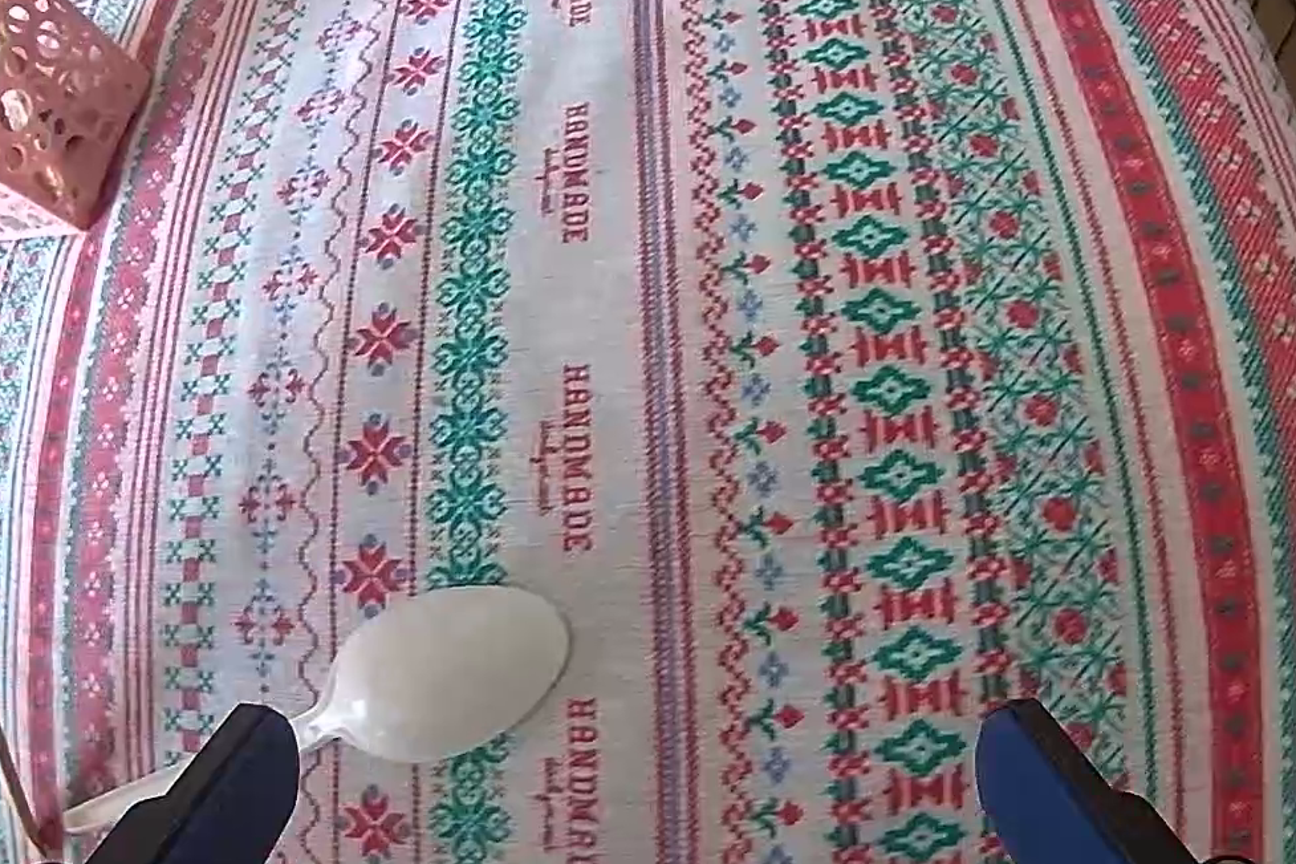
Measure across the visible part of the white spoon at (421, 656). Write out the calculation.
True span: about 3.5 cm
Edge pixels: (402, 600), (456, 754)
Apparent span = sqrt((456 - 402)^2 + (754 - 600)^2) = 163 px
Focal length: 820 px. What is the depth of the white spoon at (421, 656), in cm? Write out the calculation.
Depth = focal length * true span / apparent span = 820 * 3.5 / 163 = 17.6 cm
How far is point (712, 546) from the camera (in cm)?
16.3
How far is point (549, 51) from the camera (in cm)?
19.8
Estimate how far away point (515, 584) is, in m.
0.170
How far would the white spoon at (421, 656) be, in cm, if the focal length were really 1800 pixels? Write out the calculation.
Depth = focal length * true span / apparent span = 1800 * 3.5 / 163 = 38.7 cm
